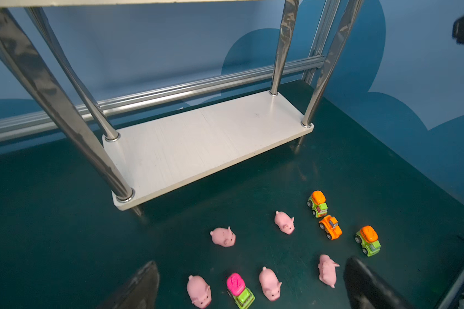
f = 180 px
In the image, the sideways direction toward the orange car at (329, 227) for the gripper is right.
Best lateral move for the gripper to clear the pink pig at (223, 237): right.
